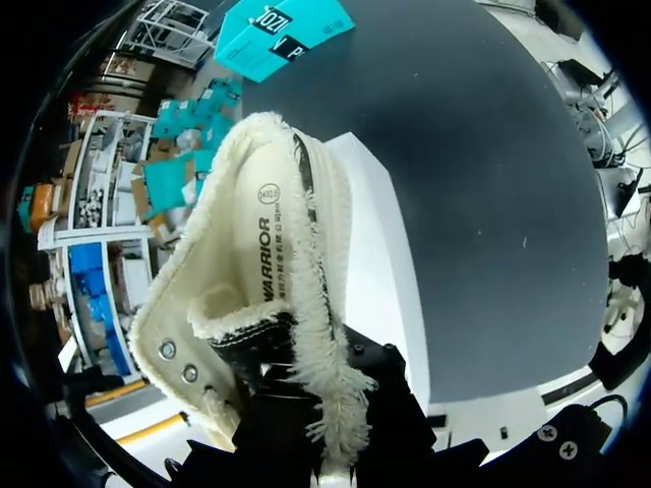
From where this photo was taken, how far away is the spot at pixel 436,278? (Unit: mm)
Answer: 274 millimeters.
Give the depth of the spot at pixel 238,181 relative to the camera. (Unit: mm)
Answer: 108 millimeters.
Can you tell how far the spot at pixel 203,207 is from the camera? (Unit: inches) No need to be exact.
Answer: 4 inches.
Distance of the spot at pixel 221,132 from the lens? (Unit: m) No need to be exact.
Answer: 1.36 meters.
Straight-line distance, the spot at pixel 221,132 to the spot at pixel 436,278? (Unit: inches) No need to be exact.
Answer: 70 inches.
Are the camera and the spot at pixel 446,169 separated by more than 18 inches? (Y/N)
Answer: N.
